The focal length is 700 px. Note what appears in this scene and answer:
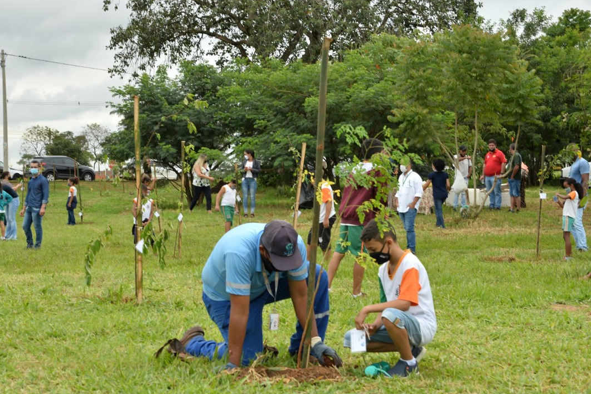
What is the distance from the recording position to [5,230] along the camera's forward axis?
53.6 ft

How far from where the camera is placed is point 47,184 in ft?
46.0

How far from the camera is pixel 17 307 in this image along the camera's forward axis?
7.60 m

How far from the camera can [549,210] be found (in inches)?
766

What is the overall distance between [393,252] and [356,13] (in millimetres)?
24128

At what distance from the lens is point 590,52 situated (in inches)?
828

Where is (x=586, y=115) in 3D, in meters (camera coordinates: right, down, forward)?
(10.54, -2.96, 25.56)

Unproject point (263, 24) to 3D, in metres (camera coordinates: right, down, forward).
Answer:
(-1.23, -6.74, 27.60)

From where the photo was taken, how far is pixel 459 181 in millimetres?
17804

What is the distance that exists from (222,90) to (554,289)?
662 inches

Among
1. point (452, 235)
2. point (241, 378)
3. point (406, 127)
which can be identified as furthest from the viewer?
point (406, 127)

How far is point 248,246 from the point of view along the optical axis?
472 centimetres

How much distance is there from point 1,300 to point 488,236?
974 centimetres

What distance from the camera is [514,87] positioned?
16.2 meters

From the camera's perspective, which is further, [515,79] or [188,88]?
[188,88]

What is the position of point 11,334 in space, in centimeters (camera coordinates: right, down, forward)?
(-260, 126, 642)

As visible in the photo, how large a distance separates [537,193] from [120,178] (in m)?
17.4

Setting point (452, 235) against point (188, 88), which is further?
point (188, 88)

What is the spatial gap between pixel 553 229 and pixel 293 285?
1226 centimetres

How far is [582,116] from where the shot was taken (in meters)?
26.5

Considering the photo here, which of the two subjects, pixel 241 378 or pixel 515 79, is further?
pixel 515 79

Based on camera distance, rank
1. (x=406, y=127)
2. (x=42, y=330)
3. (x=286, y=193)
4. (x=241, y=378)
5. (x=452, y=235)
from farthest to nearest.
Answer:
(x=286, y=193)
(x=406, y=127)
(x=452, y=235)
(x=42, y=330)
(x=241, y=378)

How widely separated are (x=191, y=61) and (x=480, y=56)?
15538mm
